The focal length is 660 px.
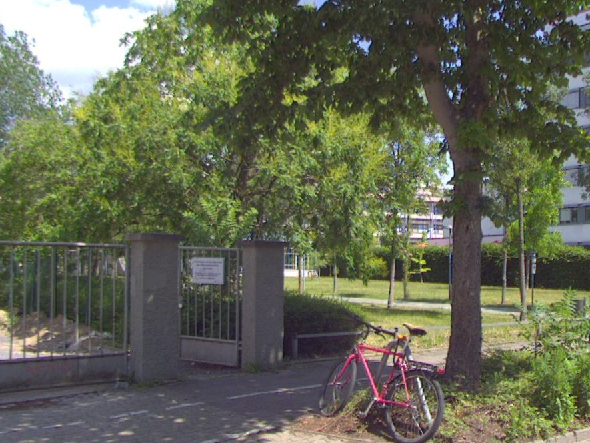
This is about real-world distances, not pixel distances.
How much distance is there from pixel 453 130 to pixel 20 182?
24242mm

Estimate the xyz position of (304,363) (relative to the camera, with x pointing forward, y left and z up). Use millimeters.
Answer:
(10182, -158, -2128)

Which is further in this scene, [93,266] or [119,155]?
[119,155]

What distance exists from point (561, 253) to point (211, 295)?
41.0m

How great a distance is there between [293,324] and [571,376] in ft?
17.5

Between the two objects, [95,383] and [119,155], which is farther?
[119,155]

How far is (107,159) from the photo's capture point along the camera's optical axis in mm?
13596

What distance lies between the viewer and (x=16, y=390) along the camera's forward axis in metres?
8.37

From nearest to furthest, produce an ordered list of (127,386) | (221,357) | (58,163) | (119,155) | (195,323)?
(127,386) → (221,357) → (195,323) → (119,155) → (58,163)

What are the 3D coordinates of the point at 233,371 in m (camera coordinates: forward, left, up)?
(9.71, 0.90, -2.14)

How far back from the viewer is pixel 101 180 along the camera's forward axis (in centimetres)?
1359

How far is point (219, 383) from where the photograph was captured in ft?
28.4

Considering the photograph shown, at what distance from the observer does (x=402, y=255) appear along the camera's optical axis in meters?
16.4

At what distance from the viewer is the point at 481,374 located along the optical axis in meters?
6.66

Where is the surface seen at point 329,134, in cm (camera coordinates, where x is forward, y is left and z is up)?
(1313, -69, 163)

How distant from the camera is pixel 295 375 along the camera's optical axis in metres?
9.31

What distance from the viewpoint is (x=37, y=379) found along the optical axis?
840 cm

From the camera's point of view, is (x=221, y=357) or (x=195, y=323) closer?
(x=221, y=357)

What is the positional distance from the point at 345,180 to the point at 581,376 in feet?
29.5

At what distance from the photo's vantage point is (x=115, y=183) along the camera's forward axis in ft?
52.4

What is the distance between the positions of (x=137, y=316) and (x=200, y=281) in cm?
182

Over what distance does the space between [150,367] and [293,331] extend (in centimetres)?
286

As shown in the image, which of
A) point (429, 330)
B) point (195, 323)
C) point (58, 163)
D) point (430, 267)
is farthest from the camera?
point (430, 267)
